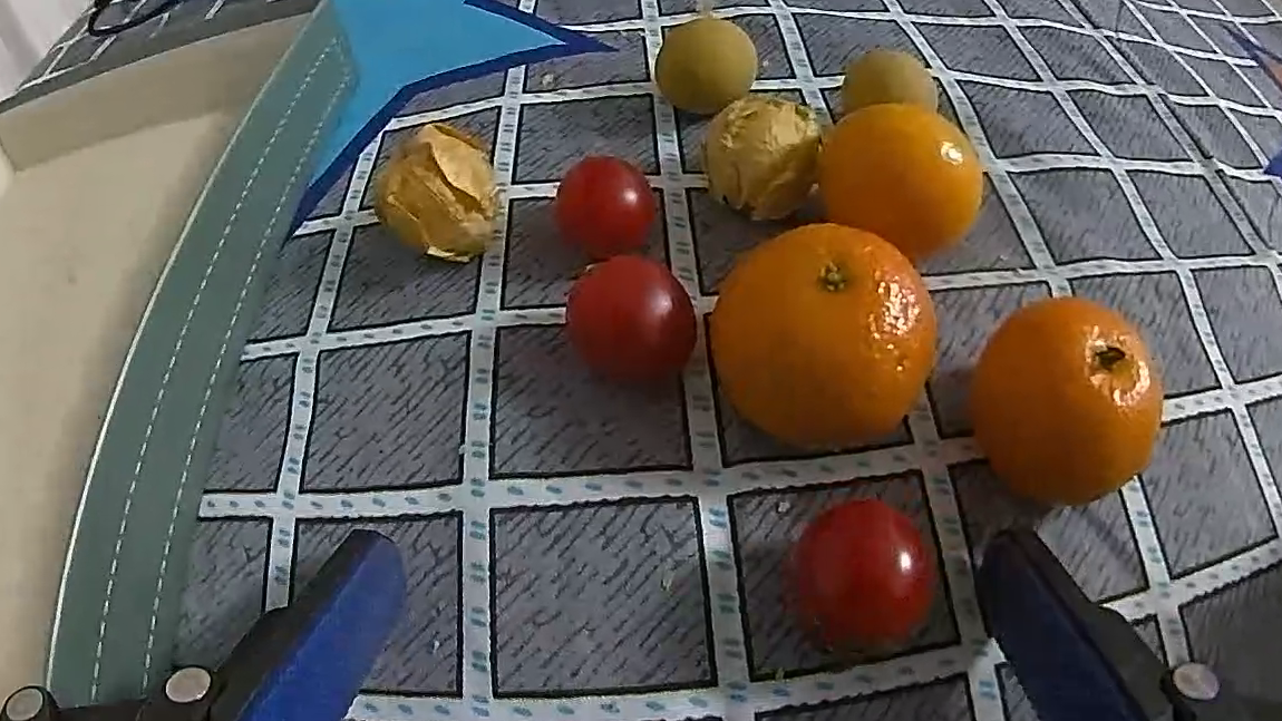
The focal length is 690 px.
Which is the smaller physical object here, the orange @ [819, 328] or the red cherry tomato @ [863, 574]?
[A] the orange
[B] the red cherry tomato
[B] the red cherry tomato

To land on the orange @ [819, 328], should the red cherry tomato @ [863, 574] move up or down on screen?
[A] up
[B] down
[A] up

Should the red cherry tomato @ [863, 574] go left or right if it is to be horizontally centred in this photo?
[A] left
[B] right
[A] left

